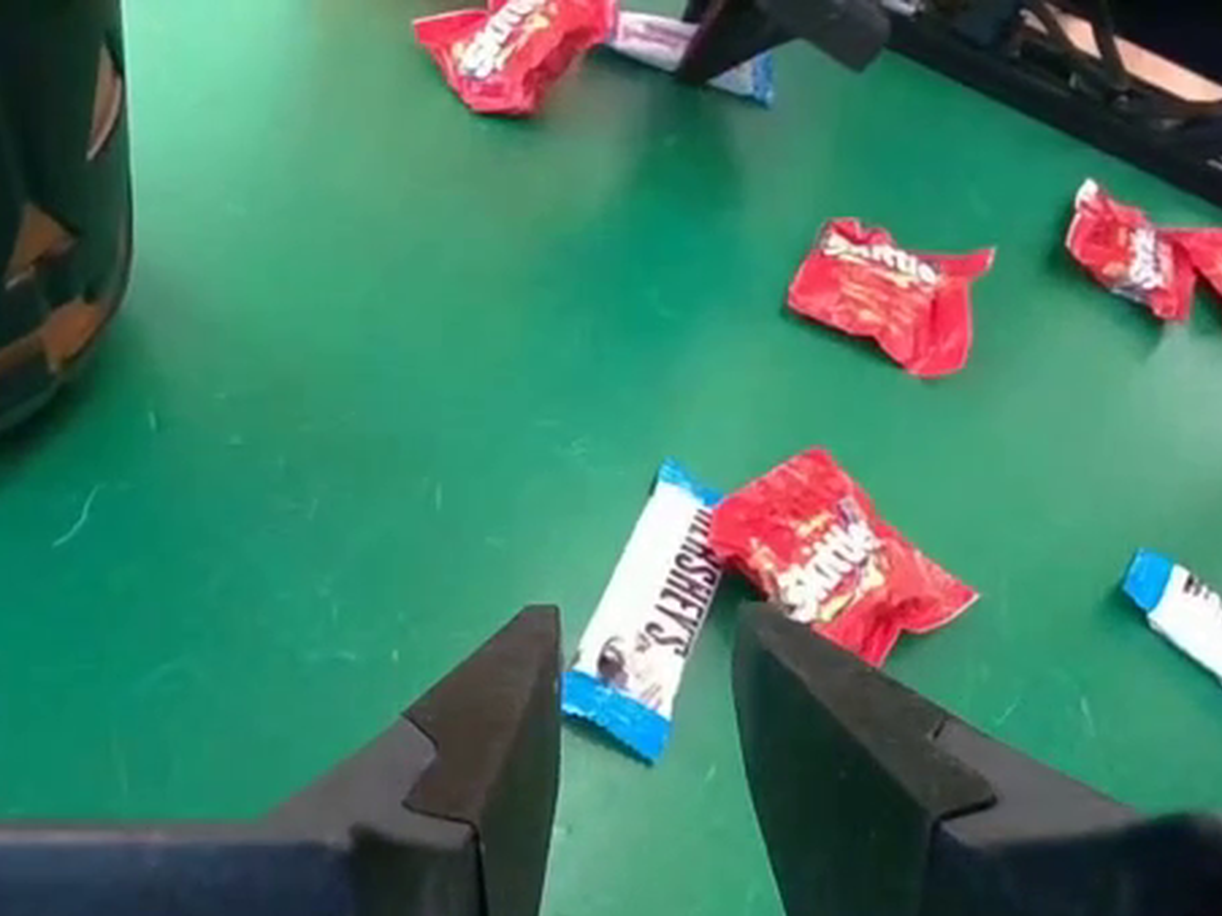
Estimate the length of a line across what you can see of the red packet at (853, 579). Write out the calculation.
Real size ≈ 6.7 cm
Edge pixels: (751, 483), (910, 633)
Size in the image = sqrt((910 - 751)^2 + (633 - 483)^2) = 219 px
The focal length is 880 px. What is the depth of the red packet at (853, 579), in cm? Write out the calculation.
Depth = focal length * real size / size in the image = 880 * 6.7 / 219 = 26.9 cm
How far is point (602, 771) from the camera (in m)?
0.231
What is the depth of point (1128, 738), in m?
0.279
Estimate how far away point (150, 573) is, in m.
0.229
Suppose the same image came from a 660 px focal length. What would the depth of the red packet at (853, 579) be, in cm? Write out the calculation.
Depth = focal length * real size / size in the image = 660 * 6.7 / 219 = 20.2 cm
